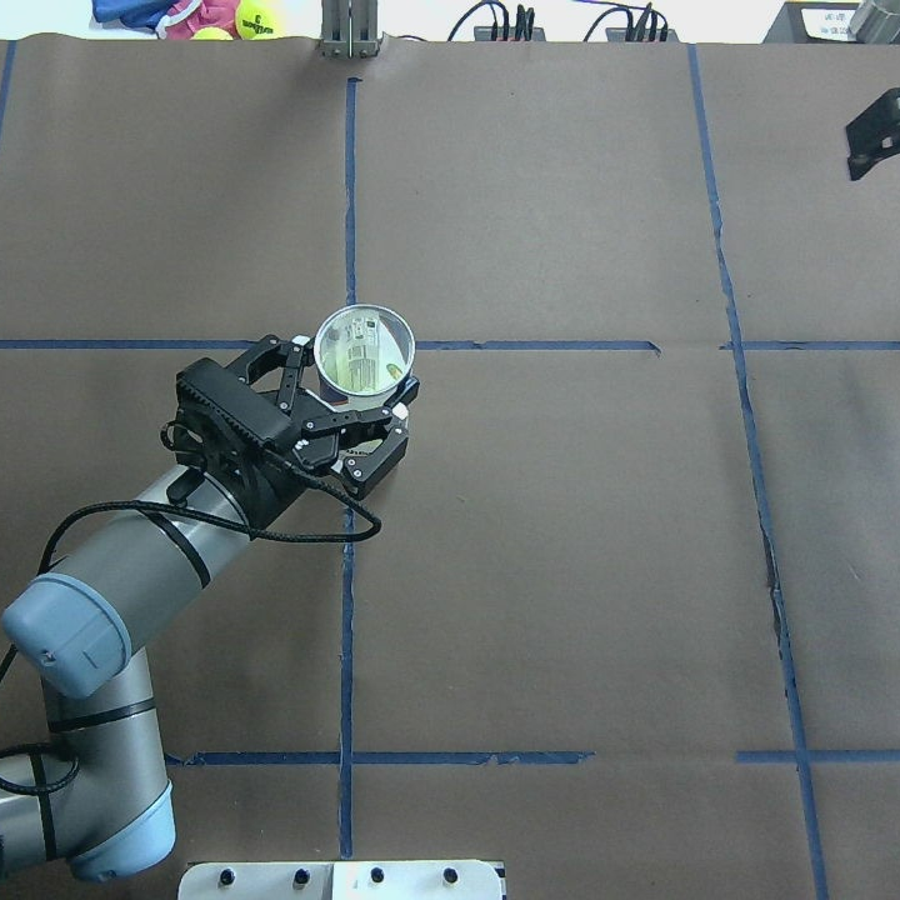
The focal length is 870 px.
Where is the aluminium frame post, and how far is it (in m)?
(349, 30), 0.992 m
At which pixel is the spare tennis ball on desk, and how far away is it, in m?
(253, 19), 1.122 m
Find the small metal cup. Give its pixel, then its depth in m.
(874, 20), 1.072 m
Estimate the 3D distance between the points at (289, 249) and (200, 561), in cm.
47.5
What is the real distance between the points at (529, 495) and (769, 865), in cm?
36.9
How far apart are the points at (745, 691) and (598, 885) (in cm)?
21.3
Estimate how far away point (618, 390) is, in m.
0.885
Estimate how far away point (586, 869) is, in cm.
72.9
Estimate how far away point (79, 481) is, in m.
0.846
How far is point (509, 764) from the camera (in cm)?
75.8
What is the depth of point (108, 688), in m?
0.608
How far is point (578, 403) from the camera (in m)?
0.876
